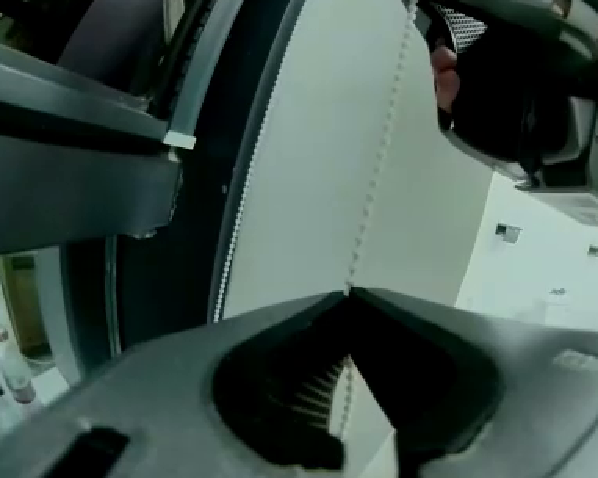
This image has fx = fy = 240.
Comparing how far pixel (302, 27) and pixel (199, 57) are from the camera, the farther is pixel (302, 27).
The scene depth at pixel (531, 254) is 135.5 centimetres.
Looking through the camera, pixel (287, 91) is about 21.1 centimetres away.
A string stretched from pixel (360, 22) to pixel (531, 254) would measure 212.3 centimetres.
